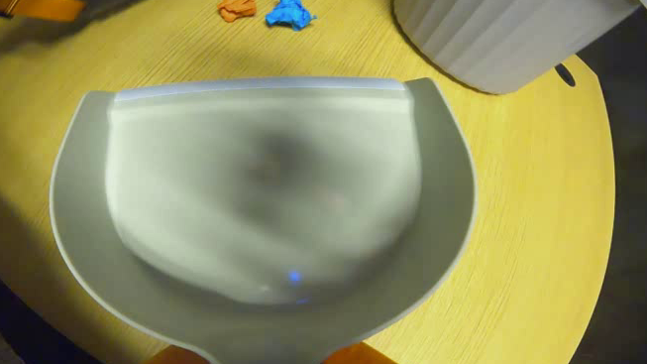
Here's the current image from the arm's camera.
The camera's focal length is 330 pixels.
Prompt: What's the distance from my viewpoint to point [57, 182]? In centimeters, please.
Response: 11.7 cm

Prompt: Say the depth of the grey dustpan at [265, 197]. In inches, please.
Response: 6.7 in

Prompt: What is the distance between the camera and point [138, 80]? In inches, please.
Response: 8.9 in

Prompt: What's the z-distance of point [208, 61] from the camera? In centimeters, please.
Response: 24.5 cm

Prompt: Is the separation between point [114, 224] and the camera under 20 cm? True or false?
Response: True

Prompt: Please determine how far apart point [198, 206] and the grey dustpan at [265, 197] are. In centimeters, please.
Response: 3.7 cm

